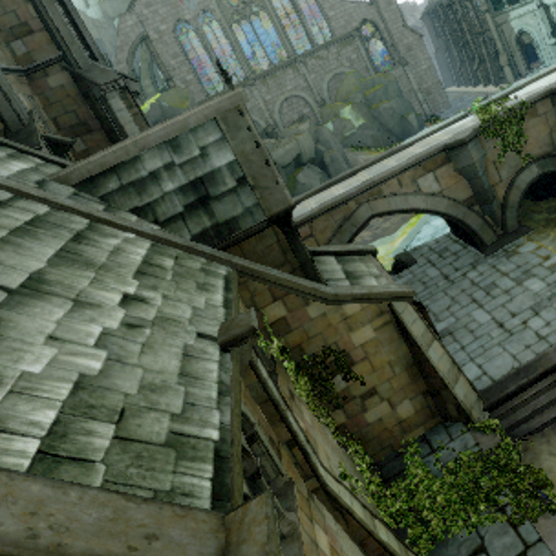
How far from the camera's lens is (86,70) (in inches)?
807

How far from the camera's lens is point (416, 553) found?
1264cm

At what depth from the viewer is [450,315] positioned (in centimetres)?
2091

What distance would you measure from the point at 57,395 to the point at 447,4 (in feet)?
187

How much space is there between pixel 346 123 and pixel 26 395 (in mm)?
45477

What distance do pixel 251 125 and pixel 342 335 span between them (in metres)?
5.92

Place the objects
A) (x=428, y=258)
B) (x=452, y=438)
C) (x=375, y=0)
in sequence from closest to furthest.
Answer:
1. (x=452, y=438)
2. (x=428, y=258)
3. (x=375, y=0)

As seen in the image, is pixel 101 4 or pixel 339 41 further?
pixel 101 4

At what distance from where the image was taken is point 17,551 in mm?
5147

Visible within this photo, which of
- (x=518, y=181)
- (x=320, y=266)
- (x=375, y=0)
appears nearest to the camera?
(x=320, y=266)

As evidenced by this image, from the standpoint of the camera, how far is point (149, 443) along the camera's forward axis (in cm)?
709

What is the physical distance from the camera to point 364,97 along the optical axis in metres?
50.5

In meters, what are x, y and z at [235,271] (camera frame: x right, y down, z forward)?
(-0.89, -0.24, 14.17)

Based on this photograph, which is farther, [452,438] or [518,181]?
[518,181]

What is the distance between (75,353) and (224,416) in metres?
2.02

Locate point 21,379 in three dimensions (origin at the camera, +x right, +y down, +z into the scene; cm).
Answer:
(-270, 101, 742)

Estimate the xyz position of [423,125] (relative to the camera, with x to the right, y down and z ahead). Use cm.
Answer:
(1325, -1397, 5086)

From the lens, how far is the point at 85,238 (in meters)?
12.6

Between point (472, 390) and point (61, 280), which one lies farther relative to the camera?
point (472, 390)

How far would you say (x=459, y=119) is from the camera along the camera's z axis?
25.2m

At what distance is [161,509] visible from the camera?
19.6 ft

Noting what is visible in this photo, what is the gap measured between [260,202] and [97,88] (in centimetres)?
881

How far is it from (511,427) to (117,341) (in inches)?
440
